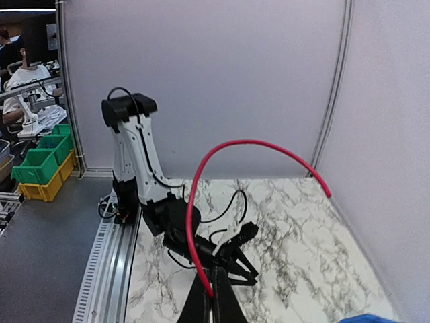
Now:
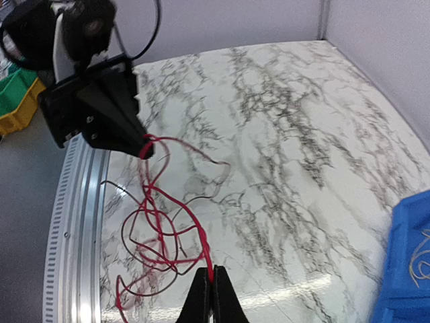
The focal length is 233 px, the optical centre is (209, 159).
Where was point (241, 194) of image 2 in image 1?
hidden
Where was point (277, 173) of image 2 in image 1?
[257, 295]
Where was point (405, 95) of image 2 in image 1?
[367, 235]
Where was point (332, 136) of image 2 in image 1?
[301, 269]
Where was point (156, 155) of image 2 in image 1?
[171, 268]
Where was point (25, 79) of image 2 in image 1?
[57, 157]
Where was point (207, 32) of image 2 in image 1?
[219, 161]
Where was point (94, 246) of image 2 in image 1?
out of view
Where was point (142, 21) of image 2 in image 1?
[168, 141]
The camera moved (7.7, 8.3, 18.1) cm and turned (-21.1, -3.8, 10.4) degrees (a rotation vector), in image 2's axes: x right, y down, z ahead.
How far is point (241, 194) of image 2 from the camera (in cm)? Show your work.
Match in image 1: hidden, so can't triangulate
Depth ≈ 37.5 cm
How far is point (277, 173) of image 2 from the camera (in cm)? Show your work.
Match in image 1: (257, 295)
Lens distortion: too large to triangulate
Depth ≈ 39.2 cm
